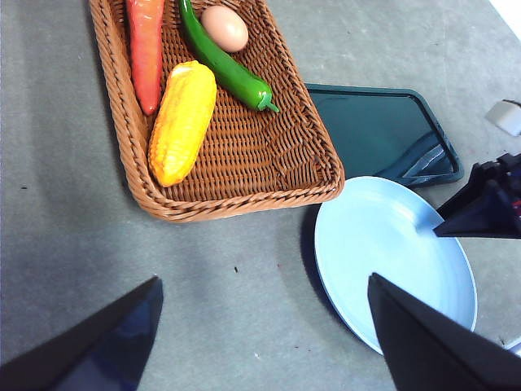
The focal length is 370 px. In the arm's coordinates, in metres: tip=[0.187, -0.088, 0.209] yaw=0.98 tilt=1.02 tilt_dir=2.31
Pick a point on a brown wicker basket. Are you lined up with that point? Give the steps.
Brown wicker basket: at (235, 208)
Going straight down, the gripper lands at: (172, 381)
Error right in the image ≈ 0.022 m
Error up in the image ≈ 0.113 m
Image right, in the arm's axes = (cos(yaw), sin(yaw)) = (cos(0.98), sin(0.98)) = (0.557, 0.830)
Image up, in the arm's axes = (-sin(yaw), cos(yaw)) = (-0.830, 0.557)
Move = error right × image right + error up × image up = 0.022 × (0.557, 0.830) + 0.113 × (-0.830, 0.557) = (-0.082, 0.081) m
Target = tip + move = (0.187, -0.088) + (-0.082, 0.081) = (0.105, -0.007) m
Length of the move = √((-0.082)² + 0.081²) = 0.115 m
Lined up (within 0.02 m)? 0.115 ≥ 0.02, so no
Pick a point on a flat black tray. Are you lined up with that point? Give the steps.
Flat black tray: at (375, 127)
Going straight down, the gripper lands at: (172, 381)
Error right in the image ≈ 0.230 m
Error up in the image ≈ 0.328 m
Image right, in the arm's axes = (cos(yaw), sin(yaw)) = (cos(0.98), sin(0.98)) = (0.557, 0.830)
Image up, in the arm's axes = (-sin(yaw), cos(yaw)) = (-0.830, 0.557)
Move = error right × image right + error up × image up = 0.230 × (0.557, 0.830) + 0.328 × (-0.830, 0.557) = (-0.144, 0.374) m
Target = tip + move = (0.187, -0.088) + (-0.144, 0.374) = (0.043, 0.286) m
Length of the move = √((-0.144)² + 0.374²) = 0.401 m
Lined up (within 0.02 m)? 0.401 ≥ 0.02, so no
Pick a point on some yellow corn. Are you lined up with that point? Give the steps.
Yellow corn: at (183, 122)
Going straight down, the gripper lands at: (172, 381)
Error right in the image ≈ -0.029 m (measured in the arm's xy plane; from this camera angle, the point appears right of the landing spot)
Error up in the image ≈ 0.187 m
Image right, in the arm's axes = (cos(yaw), sin(yaw)) = (cos(0.98), sin(0.98)) = (0.557, 0.830)
Image up, in the arm's axes = (-sin(yaw), cos(yaw)) = (-0.830, 0.557)
Move = error right × image right + error up × image up = -0.029 × (0.557, 0.830) + 0.187 × (-0.830, 0.557) = (-0.171, 0.080) m
Target = tip + move = (0.187, -0.088) + (-0.171, 0.080) = (0.016, -0.008) m
Length of the move = √((-0.171)² + 0.080²) = 0.189 m
Lined up (within 0.02 m)? 0.189 ≥ 0.02, so no
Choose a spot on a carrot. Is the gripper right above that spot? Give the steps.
Carrot: at (146, 48)
Going straight down, the gripper lands at: (172, 381)
Error right in the image ≈ -0.074 m
Error up in the image ≈ 0.272 m
Image right, in the arm's axes = (cos(yaw), sin(yaw)) = (cos(0.98), sin(0.98)) = (0.557, 0.830)
Image up, in the arm's axes = (-sin(yaw), cos(yaw)) = (-0.830, 0.557)
Move = error right × image right + error up × image up = -0.074 × (0.557, 0.830) + 0.272 × (-0.830, 0.557) = (-0.267, 0.090) m
Target = tip + move = (0.187, -0.088) + (-0.267, 0.090) = (-0.080, 0.002) m
Length of the move = √((-0.267)² + 0.090²) = 0.282 m
Lined up (within 0.02 m)? 0.282 ≥ 0.02, so no
